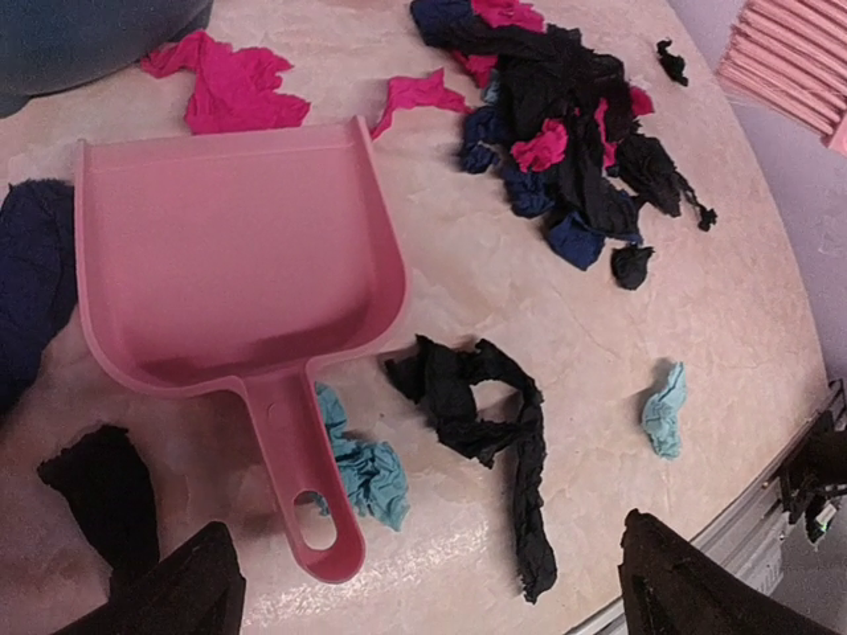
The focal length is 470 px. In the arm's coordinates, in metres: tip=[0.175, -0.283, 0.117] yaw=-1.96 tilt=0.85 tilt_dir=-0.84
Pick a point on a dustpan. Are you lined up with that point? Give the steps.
Dustpan: pixel (226, 238)
Spot straight below the gripper: (340, 512)
Error right in the image ≈ -0.048 m
Error up in the image ≈ 0.117 m
Image right, in the arm's axes = (cos(yaw), sin(yaw)) = (cos(-1.96), sin(-1.96)) = (-0.379, -0.925)
Image up, in the arm's axes = (-sin(yaw), cos(yaw)) = (0.925, -0.379)
Move = error right * image right + error up * image up = -0.048 * (-0.379, -0.925) + 0.117 * (0.925, -0.379) = (0.126, 0.000) m
Goal = tip + move = (0.175, -0.283) + (0.126, 0.000) = (0.301, -0.283) m
Distance to move = sqrt(0.126^2 + 0.000^2) = 0.126 m
Lined up (within 0.02 m)? 0.126 >= 0.02, so no
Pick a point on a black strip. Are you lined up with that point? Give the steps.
Black strip: pixel (483, 423)
Spot straight below the gripper: (340, 512)
Error right in the image ≈ 0.073 m
Error up in the image ≈ 0.035 m
Image right, in the arm's axes = (cos(yaw), sin(yaw)) = (cos(-1.96), sin(-1.96)) = (-0.379, -0.925)
Image up, in the arm's axes = (-sin(yaw), cos(yaw)) = (0.925, -0.379)
Move = error right * image right + error up * image up = 0.073 * (-0.379, -0.925) + 0.035 * (0.925, -0.379) = (0.005, -0.081) m
Goal = tip + move = (0.175, -0.283) + (0.005, -0.081) = (0.180, -0.364) m
Distance to move = sqrt(0.005^2 + (-0.081)^2) = 0.081 m
Lined up (within 0.02 m)? 0.081 >= 0.02, so no
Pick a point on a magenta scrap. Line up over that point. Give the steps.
Magenta scrap: pixel (226, 80)
Spot straight below the gripper: (340, 512)
Error right in the image ≈ -0.064 m
Error up in the image ≈ 0.196 m
Image right, in the arm's axes = (cos(yaw), sin(yaw)) = (cos(-1.96), sin(-1.96)) = (-0.379, -0.925)
Image up, in the arm's axes = (-sin(yaw), cos(yaw)) = (0.925, -0.379)
Move = error right * image right + error up * image up = -0.064 * (-0.379, -0.925) + 0.196 * (0.925, -0.379) = (0.206, -0.015) m
Goal = tip + move = (0.175, -0.283) + (0.206, -0.015) = (0.381, -0.298) m
Distance to move = sqrt(0.206^2 + (-0.015)^2) = 0.207 m
Lined up before moving (within 0.02 m)? 0.207 >= 0.02, so no
